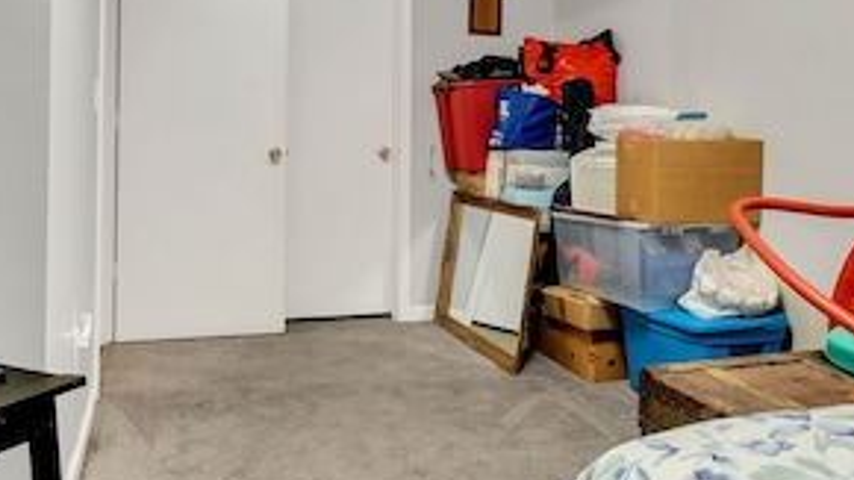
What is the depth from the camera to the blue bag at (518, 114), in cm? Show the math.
Opposite edges: (494, 118), (558, 118)
Actual size across the line of sight ≈ 30.3 cm
Apparent size = 558 - 494 = 64 px
Focal length ≈ 800 px
Distance = focal length × actual size / apparent size = 800 × 30.3 / 64 = 378.8 cm
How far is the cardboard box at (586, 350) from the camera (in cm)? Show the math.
Opposite edges: (537, 344), (624, 361)
Actual size across the line of sight ≈ 35.8 cm
Apparent size = √((624 - 537)² + (361 - 344)²) = 89 px
Distance = focal length × actual size / apparent size = 800 × 35.8 / 89 = 321.8 cm
